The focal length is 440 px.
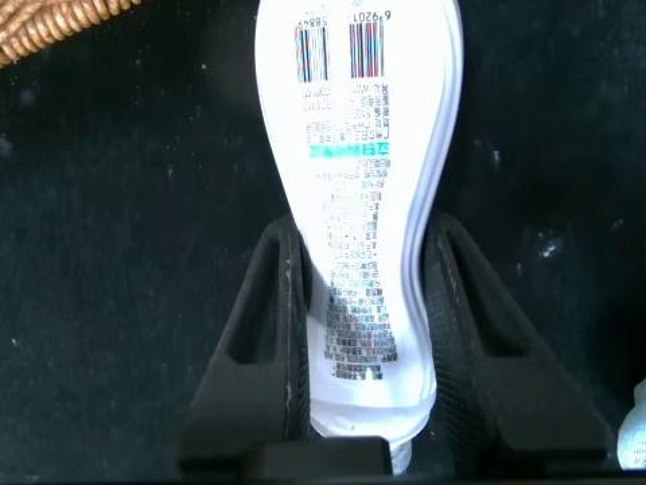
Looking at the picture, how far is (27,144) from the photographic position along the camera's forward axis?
0.421 ft

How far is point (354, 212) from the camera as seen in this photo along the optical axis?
10.3 centimetres

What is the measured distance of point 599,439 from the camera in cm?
6.4

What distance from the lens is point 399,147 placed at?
98 millimetres

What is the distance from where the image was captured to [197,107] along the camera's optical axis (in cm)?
12.5

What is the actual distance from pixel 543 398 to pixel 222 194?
0.099 metres

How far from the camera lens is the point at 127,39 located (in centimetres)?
12.0

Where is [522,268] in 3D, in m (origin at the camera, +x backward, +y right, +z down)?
(-0.139, 0.064, 0.008)

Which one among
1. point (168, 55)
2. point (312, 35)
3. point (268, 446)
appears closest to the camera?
point (268, 446)

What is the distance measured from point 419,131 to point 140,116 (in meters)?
0.081

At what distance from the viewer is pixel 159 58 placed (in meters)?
0.121

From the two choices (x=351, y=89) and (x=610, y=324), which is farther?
(x=610, y=324)

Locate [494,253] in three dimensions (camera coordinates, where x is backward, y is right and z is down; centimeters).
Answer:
(-13.7, 5.4, 0.4)

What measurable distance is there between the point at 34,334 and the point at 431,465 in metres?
0.147

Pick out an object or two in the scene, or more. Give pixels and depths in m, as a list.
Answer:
- white tube (360, 202): 0.102 m

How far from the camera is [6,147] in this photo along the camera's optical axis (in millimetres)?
129

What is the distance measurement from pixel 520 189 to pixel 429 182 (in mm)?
46
